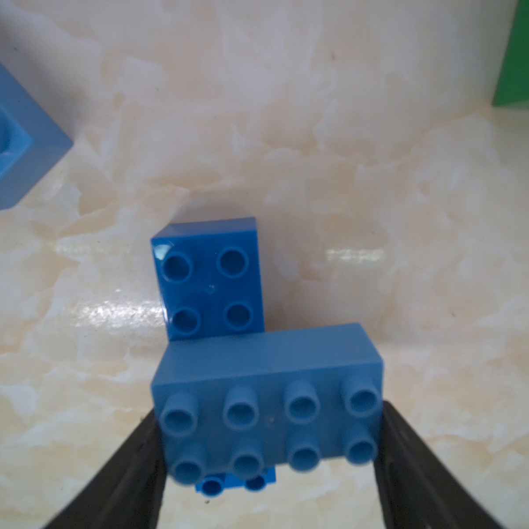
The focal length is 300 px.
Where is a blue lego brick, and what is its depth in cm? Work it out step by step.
Location: (203, 254)
Edges: (158, 283), (260, 275)
Size in pixels = √((260 - 158)² + (283 - 275)²) = 102 px
Actual size ≈ 2.9 cm
Distance from the camera = focal length × actual size / size in pixels = 300 × 2.9 / 102 = 8.5 cm
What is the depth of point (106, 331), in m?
0.107
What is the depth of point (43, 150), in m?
0.080
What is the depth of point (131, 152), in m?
0.091
